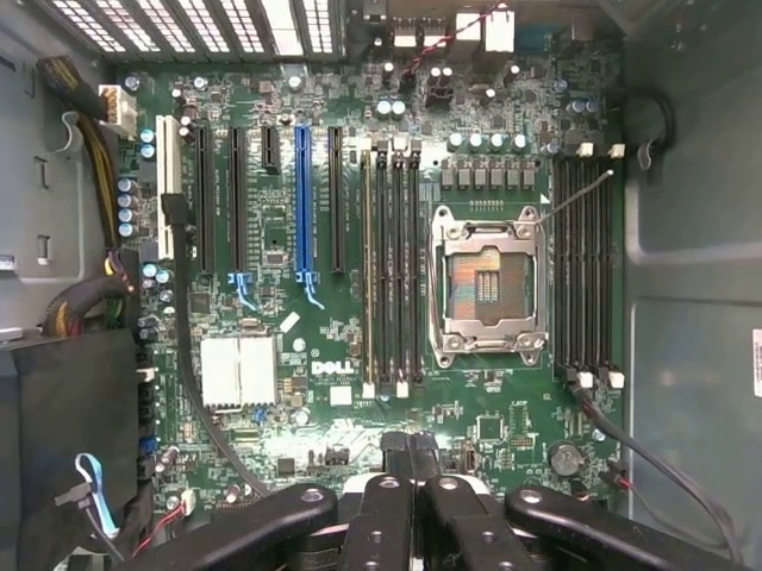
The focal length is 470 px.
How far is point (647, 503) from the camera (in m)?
0.291
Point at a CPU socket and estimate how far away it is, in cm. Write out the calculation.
Position in the image: (488, 274)
Opposite edges: (487, 220), (487, 352)
Apparent span = 352 - 220 = 132 px
Physical span: about 8.5 cm
Distance = focal length * physical span / apparent span = 470 * 8.5 / 132 = 30.3 cm
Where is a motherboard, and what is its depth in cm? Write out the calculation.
Position in the image: (387, 286)
Opposite edges: (141, 279), (621, 267)
Apparent span = sqrt((621 - 141)^2 + (279 - 267)^2) = 480 px
Physical span: about 30.8 cm
Distance = focal length * physical span / apparent span = 470 * 30.8 / 480 = 30.2 cm
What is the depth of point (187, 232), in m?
0.286
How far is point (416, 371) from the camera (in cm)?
29.9
